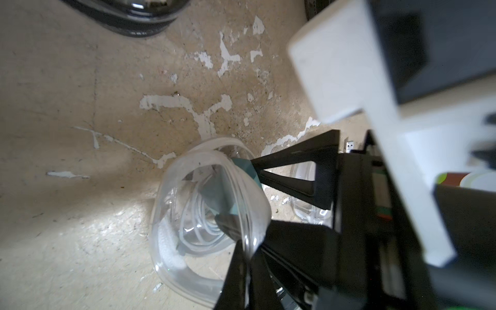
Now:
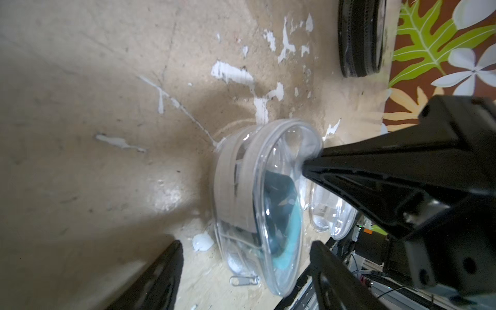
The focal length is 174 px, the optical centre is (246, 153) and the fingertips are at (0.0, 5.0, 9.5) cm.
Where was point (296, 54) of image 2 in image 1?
[244, 61]
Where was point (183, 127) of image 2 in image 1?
[119, 154]
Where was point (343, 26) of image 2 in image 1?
[310, 13]
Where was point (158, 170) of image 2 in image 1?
[103, 189]
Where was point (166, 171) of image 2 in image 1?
[111, 188]
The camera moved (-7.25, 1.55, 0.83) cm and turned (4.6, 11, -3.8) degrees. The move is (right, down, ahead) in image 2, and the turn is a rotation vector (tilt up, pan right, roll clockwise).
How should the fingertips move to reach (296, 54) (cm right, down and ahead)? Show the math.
Match in image 1: (244, 61)
Lens distortion: small
Corrected for the turn = (244, 61) rotated by (-4.6, -11, 3.8) degrees = (216, 76)
Disparity in x = 216 - 296 = -80 px
Pixels from centre = 216 - 246 = -30 px
Depth = (focal length × move right - pixels from centre × move ahead) / disparity = (174 × (-7.25) - (-30) × 0.83) / (-80) = (-1261.5 - (-24.9)) / (-80) = -1236.6 / (-80) = 15.5 cm
Right of the camera ≈ 4.5 cm
Down from the camera ≈ -8.3 cm
Offset = (right, down, depth) - fingertips = (4.5, -8.3, 15.5) - (0.0, 5.0, 9.5) = (4.5, -13.3, 6.0) cm
Between the fingers? no
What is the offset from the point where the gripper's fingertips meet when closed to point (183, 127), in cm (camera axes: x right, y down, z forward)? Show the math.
Match in image 1: (119, 154)
Lens distortion: small
Corrected for the turn = (119, 154) rotated by (-4.6, -11, 3.8) degrees = (58, 158)
Disparity in x = 58 - 183 = -125 px
Pixels from centre = 58 - 246 = -188 px
Depth = (focal length × move right - pixels from centre × move ahead) / disparity = (174 × (-7.25) - (-188) × 0.83) / (-125) = (-1261.5 - (-156.04)) / (-125) = -1105.46 / (-125) = 8.8 cm
Right of the camera = (x - centre x) × depth / focal length = (183 - 246) × 8.8 / 174 = -3.2 cm
Down from the camera = (y - centre y) × depth / focal length = (127 - 153) × 8.8 / 174 = -1.3 cm
Offset = (right, down, depth) - fingertips = (-3.2, -1.3, 8.8) - (0.0, 5.0, 9.5) = (-3.2, -6.3, -0.7) cm
Between the fingers? no
